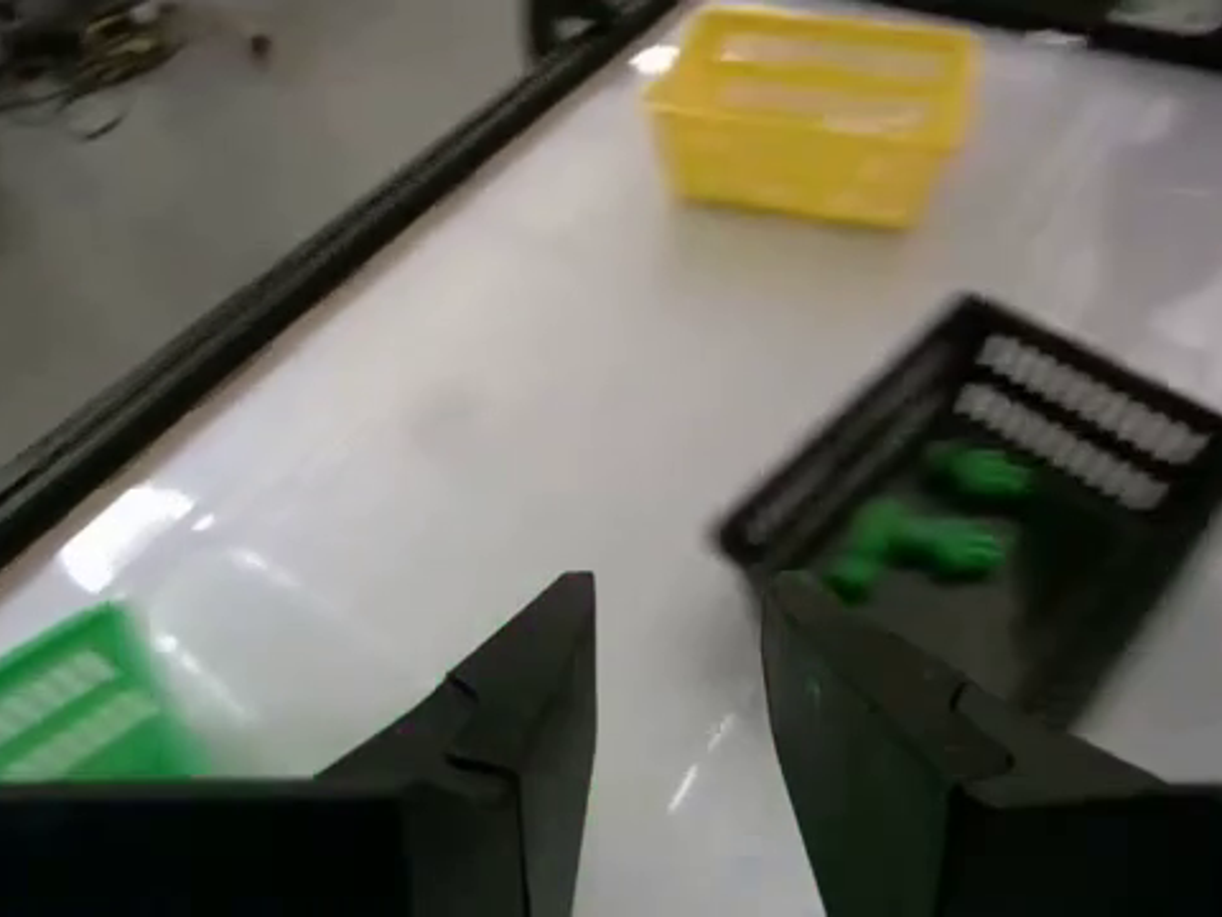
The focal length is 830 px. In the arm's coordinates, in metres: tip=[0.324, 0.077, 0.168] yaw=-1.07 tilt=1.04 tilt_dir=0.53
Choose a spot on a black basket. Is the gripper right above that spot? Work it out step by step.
Black basket: pixel (1139, 459)
Spot straight below the gripper: (666, 904)
Error right in the image: about 0.173 m
Error up in the image: about 0.133 m
Image right, in the arm's axes = (cos(yaw), sin(yaw)) = (cos(-1.07), sin(-1.07)) = (0.480, -0.877)
Image up, in the arm's axes = (-sin(yaw), cos(yaw)) = (0.877, 0.480)
Move = error right * image right + error up * image up = 0.173 * (0.480, -0.877) + 0.133 * (0.877, 0.480) = (0.200, -0.088) m
New position = tip + move = (0.324, 0.077) + (0.200, -0.088) = (0.524, -0.011) m
Distance to move = sqrt(0.200^2 + (-0.088)^2) = 0.219 m
Lined up (within 0.02 m)? 0.219 >= 0.02, so no
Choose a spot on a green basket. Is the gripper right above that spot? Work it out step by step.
Green basket: pixel (57, 714)
Spot straight below the gripper: (666, 904)
Error right in the image: about -0.188 m
Error up in the image: about 0.047 m
Image right, in the arm's axes = (cos(yaw), sin(yaw)) = (cos(-1.07), sin(-1.07)) = (0.480, -0.877)
Image up, in the arm's axes = (-sin(yaw), cos(yaw)) = (0.877, 0.480)
Move = error right * image right + error up * image up = -0.188 * (0.480, -0.877) + 0.047 * (0.877, 0.480) = (-0.049, 0.187) m
New position = tip + move = (0.324, 0.077) + (-0.049, 0.187) = (0.275, 0.264) m
Distance to move = sqrt((-0.049)^2 + 0.187^2) = 0.193 m
Lined up (within 0.02 m)? 0.193 >= 0.02, so no
